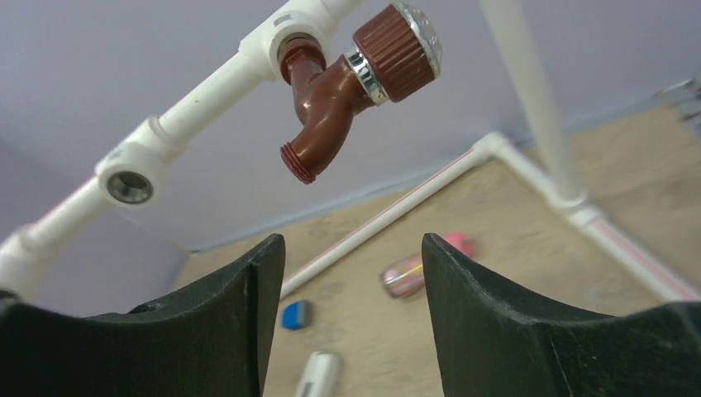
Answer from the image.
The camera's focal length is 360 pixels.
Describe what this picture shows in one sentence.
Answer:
A black two-fingered gripper is below a brown faucet attached to a white pipe frame, with a few blurry objects on a tan surface behind.
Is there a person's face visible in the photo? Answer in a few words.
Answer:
No, there isn't.
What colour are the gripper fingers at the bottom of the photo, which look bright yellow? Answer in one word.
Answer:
Black
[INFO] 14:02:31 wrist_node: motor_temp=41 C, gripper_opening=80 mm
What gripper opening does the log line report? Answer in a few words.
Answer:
80 mm
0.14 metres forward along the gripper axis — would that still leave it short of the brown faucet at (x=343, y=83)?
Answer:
nope
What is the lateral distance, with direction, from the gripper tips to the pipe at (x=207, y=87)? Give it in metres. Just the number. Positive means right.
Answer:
-0.104
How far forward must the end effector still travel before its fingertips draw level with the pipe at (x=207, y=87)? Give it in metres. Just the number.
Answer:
0.139
